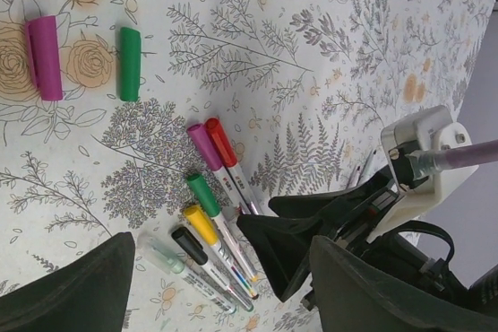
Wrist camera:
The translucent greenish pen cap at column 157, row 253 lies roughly 15.3 centimeters from the fingertips.
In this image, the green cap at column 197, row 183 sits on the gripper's left.
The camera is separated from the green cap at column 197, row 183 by 29.0 centimeters.
